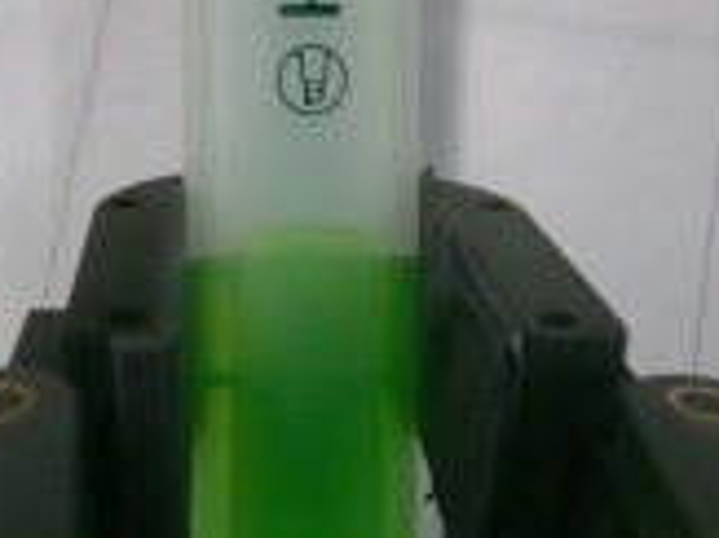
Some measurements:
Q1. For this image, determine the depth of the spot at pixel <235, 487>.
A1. 8.8 centimetres.

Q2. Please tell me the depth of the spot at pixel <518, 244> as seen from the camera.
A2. 9.6 centimetres.

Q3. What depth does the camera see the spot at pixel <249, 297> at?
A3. 8.9 centimetres.

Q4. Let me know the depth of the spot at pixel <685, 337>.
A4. 14.1 centimetres.

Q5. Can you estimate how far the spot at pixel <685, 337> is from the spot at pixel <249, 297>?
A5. 7.7 centimetres.

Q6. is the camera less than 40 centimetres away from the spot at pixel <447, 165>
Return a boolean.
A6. True

